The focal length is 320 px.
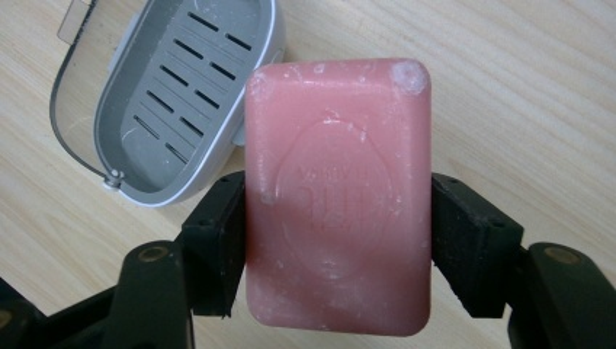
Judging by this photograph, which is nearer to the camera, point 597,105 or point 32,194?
point 597,105

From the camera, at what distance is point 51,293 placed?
0.762ft

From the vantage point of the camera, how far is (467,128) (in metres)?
0.179

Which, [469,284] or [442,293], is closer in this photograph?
[469,284]

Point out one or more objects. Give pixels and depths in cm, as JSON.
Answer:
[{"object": "pink soap bar", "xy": [337, 197], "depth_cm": 8.2}, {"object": "soap dish", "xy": [183, 95], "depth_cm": 16.9}]

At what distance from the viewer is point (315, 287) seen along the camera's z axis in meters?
0.085

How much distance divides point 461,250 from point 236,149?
154 mm

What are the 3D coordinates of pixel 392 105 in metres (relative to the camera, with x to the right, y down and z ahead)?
(0.021, -0.017, 0.077)

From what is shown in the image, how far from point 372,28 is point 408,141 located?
5.15 inches

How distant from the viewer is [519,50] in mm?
172

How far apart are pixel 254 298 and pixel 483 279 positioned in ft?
0.191

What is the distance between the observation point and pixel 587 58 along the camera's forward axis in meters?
0.167

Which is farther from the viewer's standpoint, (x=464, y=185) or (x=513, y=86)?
(x=513, y=86)

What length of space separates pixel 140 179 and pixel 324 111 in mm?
133

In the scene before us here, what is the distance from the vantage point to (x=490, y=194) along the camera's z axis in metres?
0.179

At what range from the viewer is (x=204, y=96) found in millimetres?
165

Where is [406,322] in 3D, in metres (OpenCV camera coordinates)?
(0.026, 0.039, 0.083)

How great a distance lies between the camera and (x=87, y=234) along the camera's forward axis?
0.733 feet
